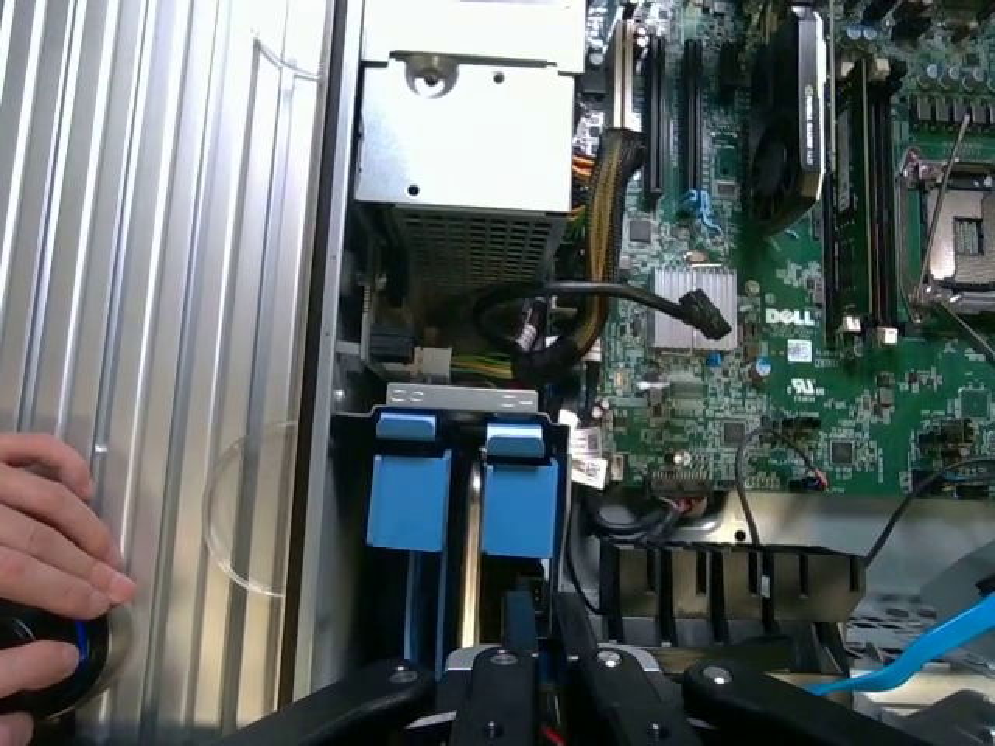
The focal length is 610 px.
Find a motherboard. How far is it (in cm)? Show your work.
Location: (858, 353)
Opposite edges: (795, 38), (795, 490)
Apparent size = 490 − 38 = 452 px
Physical size ≈ 21.6 cm
Depth = focal length × physical size / apparent size = 610 × 21.6 / 452 = 29.2 cm
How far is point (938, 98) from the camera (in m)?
0.342
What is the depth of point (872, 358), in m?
0.326
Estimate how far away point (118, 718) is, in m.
0.312
